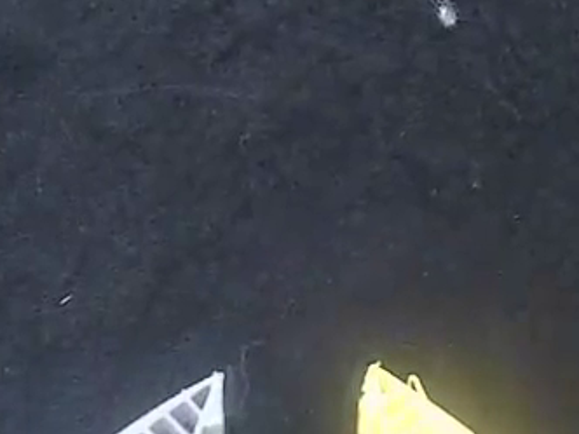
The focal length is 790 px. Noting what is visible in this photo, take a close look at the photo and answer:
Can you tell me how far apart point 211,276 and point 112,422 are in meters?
0.04

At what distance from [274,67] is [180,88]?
2.5cm

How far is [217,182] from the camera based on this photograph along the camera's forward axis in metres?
0.19

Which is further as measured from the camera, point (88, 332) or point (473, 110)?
point (473, 110)

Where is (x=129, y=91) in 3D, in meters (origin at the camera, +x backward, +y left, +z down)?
(-0.196, 0.038, -0.030)

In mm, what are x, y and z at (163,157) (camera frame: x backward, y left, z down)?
(-193, 30, -14)

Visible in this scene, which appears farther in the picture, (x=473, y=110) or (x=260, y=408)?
(x=473, y=110)

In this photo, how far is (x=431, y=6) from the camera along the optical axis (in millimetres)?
219

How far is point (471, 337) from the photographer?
196 mm

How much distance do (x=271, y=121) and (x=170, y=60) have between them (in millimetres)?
29

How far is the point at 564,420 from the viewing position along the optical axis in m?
0.20

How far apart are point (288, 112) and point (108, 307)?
0.07 metres

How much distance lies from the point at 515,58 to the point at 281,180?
0.08m

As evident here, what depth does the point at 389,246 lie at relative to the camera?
0.20 meters

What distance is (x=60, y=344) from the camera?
178 mm

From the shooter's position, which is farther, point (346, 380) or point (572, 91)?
point (572, 91)

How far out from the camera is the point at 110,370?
7.02 inches

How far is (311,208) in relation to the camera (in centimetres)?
19.7

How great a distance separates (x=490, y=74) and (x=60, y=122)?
4.43 inches

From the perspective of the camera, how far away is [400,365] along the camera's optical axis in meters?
0.19

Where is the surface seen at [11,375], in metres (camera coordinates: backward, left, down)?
(-0.174, 0.061, 0.035)
